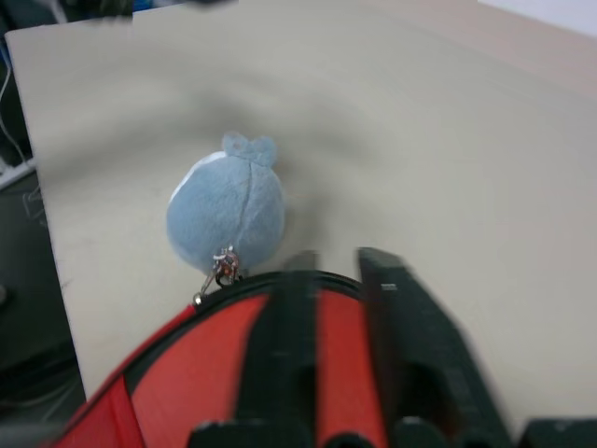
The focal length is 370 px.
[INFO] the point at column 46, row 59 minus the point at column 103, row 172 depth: 0.147 m
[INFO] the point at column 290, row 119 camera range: 0.383 m
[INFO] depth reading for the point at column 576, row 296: 0.244 m
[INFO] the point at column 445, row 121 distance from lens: 0.384 m
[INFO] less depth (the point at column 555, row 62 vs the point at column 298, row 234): the point at column 298, row 234
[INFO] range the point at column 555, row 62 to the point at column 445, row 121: 0.233 m
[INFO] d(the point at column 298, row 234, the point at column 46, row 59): 0.450 m
